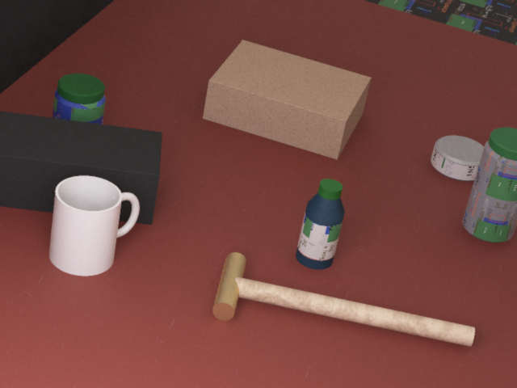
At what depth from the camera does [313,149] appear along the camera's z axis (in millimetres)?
1975

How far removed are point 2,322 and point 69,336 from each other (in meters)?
0.080

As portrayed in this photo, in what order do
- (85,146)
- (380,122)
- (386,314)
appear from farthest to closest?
(380,122), (85,146), (386,314)

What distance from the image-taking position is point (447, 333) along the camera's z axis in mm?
1620

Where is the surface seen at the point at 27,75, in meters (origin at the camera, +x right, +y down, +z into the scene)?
(-0.357, -0.183, 2.031)

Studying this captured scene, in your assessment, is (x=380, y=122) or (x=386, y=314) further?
(x=380, y=122)

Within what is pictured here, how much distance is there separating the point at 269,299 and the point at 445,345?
226mm

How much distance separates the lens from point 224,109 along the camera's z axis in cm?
198.9

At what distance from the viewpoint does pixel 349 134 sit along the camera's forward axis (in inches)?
79.59

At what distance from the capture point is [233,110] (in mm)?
1985

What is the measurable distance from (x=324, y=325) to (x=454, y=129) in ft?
1.992

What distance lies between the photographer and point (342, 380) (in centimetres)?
154.1

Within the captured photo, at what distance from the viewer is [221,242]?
1.737m

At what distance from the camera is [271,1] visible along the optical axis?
2.423 meters

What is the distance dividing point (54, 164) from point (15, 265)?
148mm

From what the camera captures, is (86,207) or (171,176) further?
(171,176)

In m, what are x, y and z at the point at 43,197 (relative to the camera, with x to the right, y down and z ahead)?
(-0.281, 0.005, 1.716)
